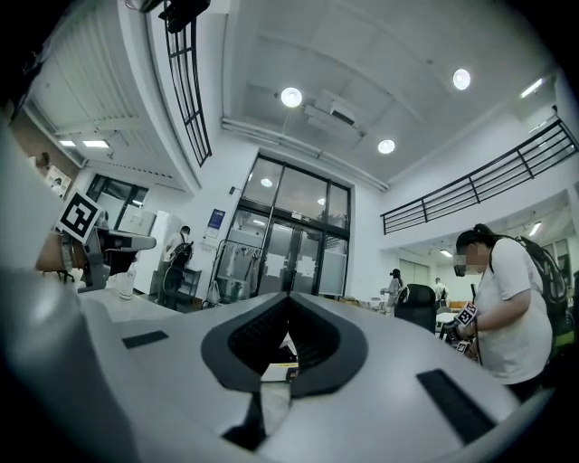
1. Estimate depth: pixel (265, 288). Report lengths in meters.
2.99
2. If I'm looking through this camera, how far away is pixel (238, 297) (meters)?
2.65
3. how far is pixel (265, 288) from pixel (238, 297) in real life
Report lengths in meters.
0.65
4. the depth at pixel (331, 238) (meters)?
3.81
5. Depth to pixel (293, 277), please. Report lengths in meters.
3.22
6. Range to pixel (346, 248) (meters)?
3.84
